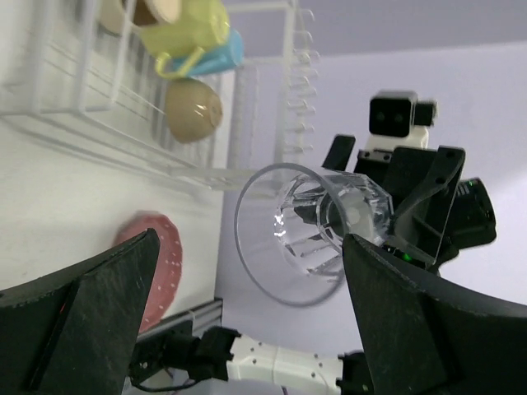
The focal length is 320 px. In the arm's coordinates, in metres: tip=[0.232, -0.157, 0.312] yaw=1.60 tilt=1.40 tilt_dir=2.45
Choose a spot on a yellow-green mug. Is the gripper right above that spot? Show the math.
Yellow-green mug: pixel (188, 23)
Spot straight below the gripper: left of the picture
Offset right in the picture ≈ 0.259 m
Offset up in the picture ≈ 0.241 m
Picture right, in the arm's axes = (cos(yaw), sin(yaw)) = (cos(1.60), sin(1.60)) = (-0.029, 1.000)
Picture up, in the arm's axes = (-sin(yaw), cos(yaw)) = (-1.000, -0.029)
Move = offset right · picture right + offset up · picture up = 0.259 · (-0.029, 1.000) + 0.241 · (-1.000, -0.029) = (-0.249, 0.252) m
New position = tip + move = (0.232, -0.157) + (-0.249, 0.252) = (-0.017, 0.095) m
Distance to move = √((-0.249)² + 0.252²) = 0.354 m
Lined up (within 0.02 m)? 0.354 ≥ 0.02, so no
